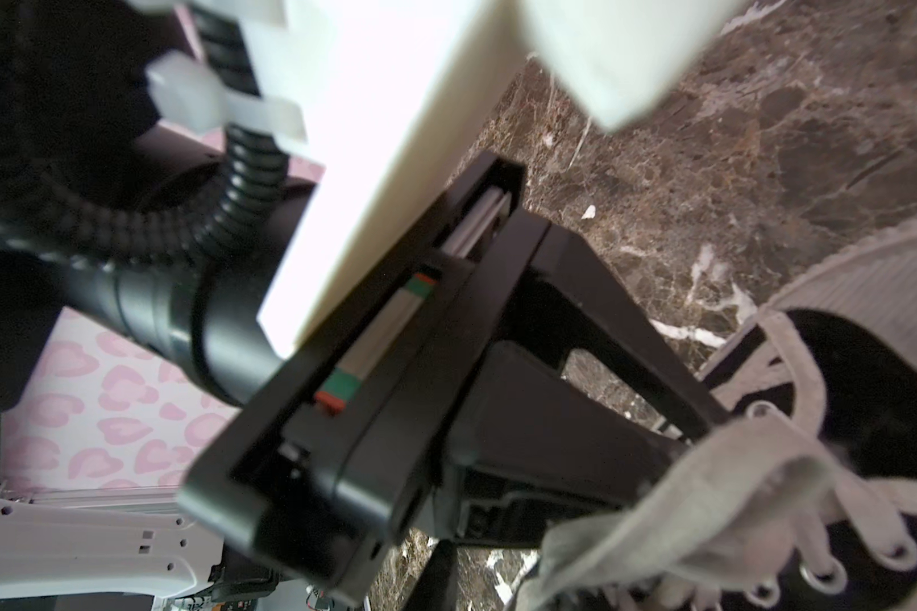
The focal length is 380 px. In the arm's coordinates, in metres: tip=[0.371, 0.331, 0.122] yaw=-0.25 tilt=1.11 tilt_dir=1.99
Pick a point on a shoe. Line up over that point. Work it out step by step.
Shoe: at (838, 543)
Where the gripper would land: (501, 561)
Gap right in the image ≈ 0.054 m
Gap up in the image ≈ 0.003 m
Image right, in the arm's axes = (cos(yaw), sin(yaw)) = (cos(-0.25), sin(-0.25)) = (0.969, -0.247)
Image up, in the arm's axes = (-sin(yaw), cos(yaw)) = (0.247, 0.969)
Move = gap right × image right + gap up × image up = 0.054 × (0.969, -0.247) + 0.003 × (0.247, 0.969) = (0.053, -0.010) m
New position = tip + move = (0.371, 0.331) + (0.053, -0.010) = (0.424, 0.321) m
Distance to move = √(0.053² + (-0.010)²) = 0.054 m
Lined up before the move (within 0.02 m)? 0.054 ≥ 0.02, so no
